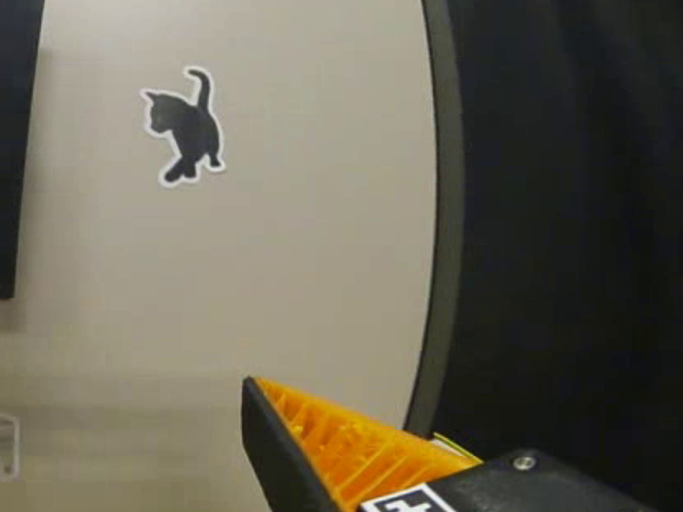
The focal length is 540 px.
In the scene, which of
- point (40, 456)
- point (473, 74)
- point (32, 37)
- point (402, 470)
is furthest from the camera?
point (473, 74)

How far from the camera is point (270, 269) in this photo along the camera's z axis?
0.807 ft

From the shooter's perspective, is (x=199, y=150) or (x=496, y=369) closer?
(x=199, y=150)

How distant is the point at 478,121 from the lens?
0.827 metres

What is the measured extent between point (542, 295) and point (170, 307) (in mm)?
782

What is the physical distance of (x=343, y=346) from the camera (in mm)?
265

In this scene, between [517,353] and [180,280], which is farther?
[517,353]

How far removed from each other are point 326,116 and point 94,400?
0.191 metres

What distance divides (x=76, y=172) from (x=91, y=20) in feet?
0.282

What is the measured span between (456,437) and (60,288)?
796mm

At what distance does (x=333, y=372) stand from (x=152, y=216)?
12.7cm

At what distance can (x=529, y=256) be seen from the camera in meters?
0.866

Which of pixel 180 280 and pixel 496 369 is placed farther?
pixel 496 369

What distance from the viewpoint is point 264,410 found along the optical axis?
5.76 inches

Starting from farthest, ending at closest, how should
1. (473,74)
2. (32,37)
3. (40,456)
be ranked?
(473,74) → (40,456) → (32,37)

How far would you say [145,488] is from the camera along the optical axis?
242 millimetres

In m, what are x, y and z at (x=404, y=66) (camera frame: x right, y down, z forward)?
(0.039, -0.107, 0.263)

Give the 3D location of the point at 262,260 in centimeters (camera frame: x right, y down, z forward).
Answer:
(-3.7, 0.2, 24.4)

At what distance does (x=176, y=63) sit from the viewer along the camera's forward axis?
0.221 meters

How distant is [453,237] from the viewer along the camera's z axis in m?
0.278

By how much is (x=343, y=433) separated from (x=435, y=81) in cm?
21.0

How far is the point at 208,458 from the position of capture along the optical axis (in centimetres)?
25.0

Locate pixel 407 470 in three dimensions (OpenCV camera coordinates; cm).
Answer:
(2.1, 5.6, 11.5)
